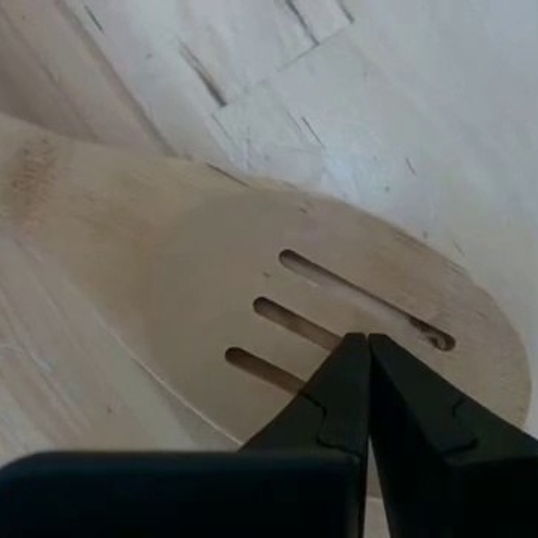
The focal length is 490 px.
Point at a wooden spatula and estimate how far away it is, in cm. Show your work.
Pixel: (229, 271)
Edge pixels: (139, 359), (205, 165)
Apparent span = √((205 - 139)² + (359 - 165)²) = 205 px
Physical span ≈ 4.5 cm
Distance from the camera = focal length · physical span / apparent span = 490 · 4.5 / 205 = 10.8 cm
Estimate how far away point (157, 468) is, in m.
0.035
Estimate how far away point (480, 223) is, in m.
0.117
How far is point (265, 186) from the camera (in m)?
0.110
